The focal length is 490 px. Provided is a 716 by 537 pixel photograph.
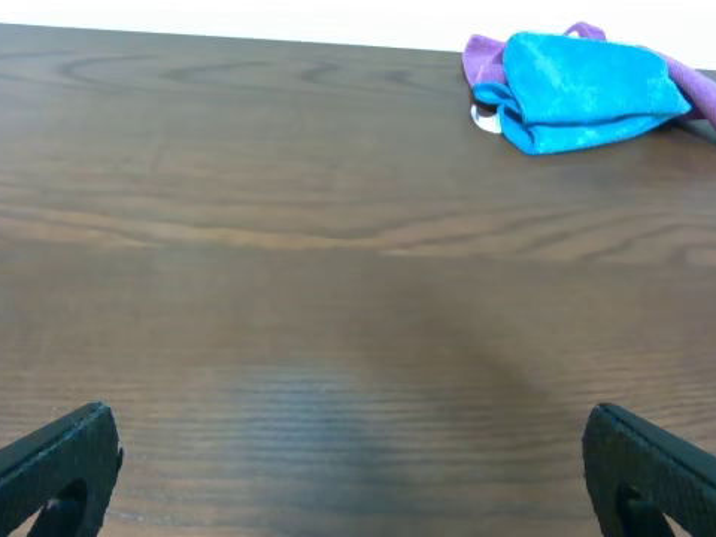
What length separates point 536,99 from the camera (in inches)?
16.74

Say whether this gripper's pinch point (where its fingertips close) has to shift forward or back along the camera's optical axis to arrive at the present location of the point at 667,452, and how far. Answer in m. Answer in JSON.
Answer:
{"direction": "back", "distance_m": 0.021}

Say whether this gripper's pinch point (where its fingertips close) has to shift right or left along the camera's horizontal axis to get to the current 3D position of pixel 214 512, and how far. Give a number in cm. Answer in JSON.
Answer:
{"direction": "left", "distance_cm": 5.9}

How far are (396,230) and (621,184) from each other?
0.690ft

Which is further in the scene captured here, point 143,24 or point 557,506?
point 143,24

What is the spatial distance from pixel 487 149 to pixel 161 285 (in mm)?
293

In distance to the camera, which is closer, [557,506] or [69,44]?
[557,506]

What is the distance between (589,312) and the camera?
306 millimetres

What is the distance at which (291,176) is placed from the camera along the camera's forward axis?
14.69 inches

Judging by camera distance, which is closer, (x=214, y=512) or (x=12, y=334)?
(x=214, y=512)

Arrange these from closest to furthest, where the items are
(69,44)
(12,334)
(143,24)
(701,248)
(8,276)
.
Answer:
(12,334)
(8,276)
(701,248)
(69,44)
(143,24)

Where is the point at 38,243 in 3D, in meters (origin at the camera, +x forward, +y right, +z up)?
(0.301, -0.204, 0.016)

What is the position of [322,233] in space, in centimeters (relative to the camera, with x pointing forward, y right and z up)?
(33.3, -2.4, 2.4)

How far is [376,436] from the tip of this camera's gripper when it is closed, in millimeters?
150

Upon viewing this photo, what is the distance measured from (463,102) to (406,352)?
1.024 ft

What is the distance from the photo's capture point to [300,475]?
220 mm

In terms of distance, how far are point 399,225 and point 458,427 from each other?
0.496ft

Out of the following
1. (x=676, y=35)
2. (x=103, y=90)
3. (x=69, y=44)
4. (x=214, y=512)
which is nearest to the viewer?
(x=214, y=512)

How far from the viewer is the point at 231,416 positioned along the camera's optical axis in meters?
0.236

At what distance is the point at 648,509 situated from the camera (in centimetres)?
7.7

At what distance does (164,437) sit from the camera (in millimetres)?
225

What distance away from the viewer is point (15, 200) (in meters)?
0.327

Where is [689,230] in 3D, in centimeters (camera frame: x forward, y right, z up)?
(37.6, 25.5, 2.9)

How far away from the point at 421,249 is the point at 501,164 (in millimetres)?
136

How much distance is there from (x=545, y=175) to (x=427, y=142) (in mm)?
103

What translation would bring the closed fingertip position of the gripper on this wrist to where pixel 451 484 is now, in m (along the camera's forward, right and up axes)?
(0.129, 0.046, -0.065)

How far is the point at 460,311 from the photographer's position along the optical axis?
0.974 feet
